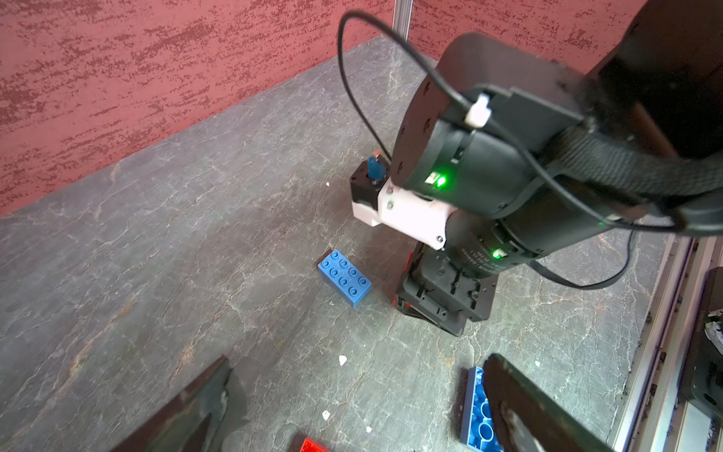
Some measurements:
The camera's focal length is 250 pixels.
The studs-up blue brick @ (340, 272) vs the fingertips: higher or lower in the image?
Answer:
higher
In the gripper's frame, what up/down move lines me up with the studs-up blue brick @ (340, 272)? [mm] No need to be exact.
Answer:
down: 101
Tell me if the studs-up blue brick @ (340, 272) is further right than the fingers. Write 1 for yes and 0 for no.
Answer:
0
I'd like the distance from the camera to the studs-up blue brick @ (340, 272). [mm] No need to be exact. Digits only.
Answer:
310
